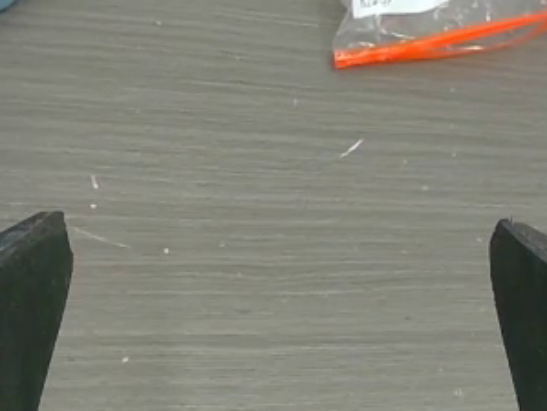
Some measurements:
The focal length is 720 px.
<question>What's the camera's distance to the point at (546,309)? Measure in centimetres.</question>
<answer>11.7</answer>
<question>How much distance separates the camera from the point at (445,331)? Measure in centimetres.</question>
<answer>48.3</answer>
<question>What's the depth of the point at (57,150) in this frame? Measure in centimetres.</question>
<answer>47.8</answer>
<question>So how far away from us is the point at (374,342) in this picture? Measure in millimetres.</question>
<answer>469</answer>
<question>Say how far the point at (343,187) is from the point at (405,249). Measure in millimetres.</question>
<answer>62</answer>
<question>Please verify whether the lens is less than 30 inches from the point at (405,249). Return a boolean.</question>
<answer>true</answer>
